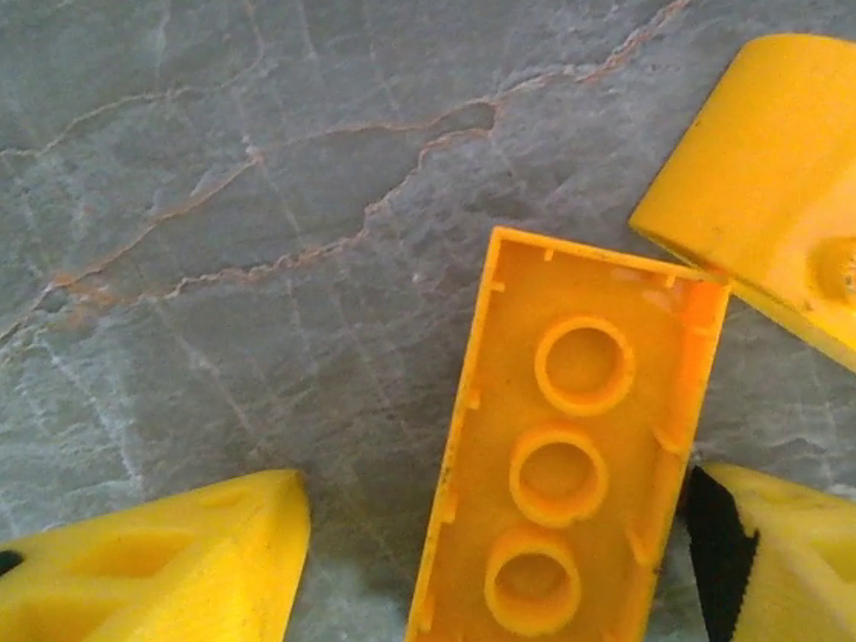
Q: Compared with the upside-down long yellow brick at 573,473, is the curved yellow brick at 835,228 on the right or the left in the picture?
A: Right
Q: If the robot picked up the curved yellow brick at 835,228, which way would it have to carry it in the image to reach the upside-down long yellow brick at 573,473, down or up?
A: Down
